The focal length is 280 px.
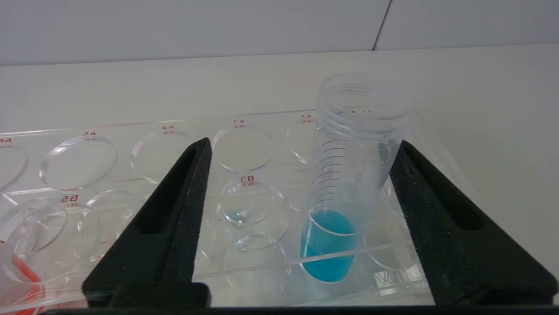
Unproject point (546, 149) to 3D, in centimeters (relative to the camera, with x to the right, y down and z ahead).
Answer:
(25.2, -0.5, 26.1)

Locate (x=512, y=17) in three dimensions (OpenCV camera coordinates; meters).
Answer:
(0.292, -0.170, 0.346)

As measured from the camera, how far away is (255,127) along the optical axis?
0.251 m

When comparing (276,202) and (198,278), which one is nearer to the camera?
(198,278)

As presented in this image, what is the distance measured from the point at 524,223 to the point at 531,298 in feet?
0.661

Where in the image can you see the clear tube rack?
(100,166)

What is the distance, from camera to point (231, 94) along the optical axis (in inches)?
10.86

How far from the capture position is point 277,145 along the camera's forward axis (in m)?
0.238

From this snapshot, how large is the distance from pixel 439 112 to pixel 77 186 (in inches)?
12.81

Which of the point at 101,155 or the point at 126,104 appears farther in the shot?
the point at 126,104

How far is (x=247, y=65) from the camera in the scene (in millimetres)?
307

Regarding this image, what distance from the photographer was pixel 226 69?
0.300 meters

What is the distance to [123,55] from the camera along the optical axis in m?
0.289

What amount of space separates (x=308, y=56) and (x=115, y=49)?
0.205 metres

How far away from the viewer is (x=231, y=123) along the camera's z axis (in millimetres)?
252

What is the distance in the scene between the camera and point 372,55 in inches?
13.27

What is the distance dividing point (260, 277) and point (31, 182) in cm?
18.1

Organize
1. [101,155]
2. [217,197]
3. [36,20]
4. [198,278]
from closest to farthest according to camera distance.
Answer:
1. [198,278]
2. [217,197]
3. [101,155]
4. [36,20]
